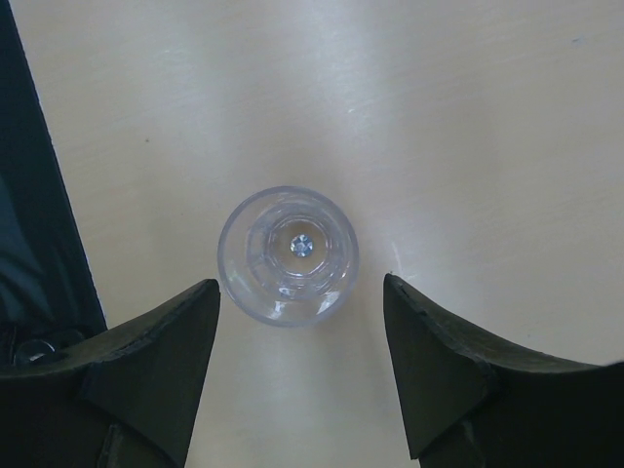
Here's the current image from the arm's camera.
Which has more distance from the camera: the point at (x=84, y=358) or the black strip at (x=34, y=195)?
The black strip at (x=34, y=195)

Report the depth value at the point at (x=72, y=83). In meters, please.
0.24 m

depth check: the point at (x=459, y=424) beyond the point at (x=275, y=408)?
No

Which is at less depth: the point at (x=205, y=114) or the point at (x=475, y=438)?
The point at (x=475, y=438)

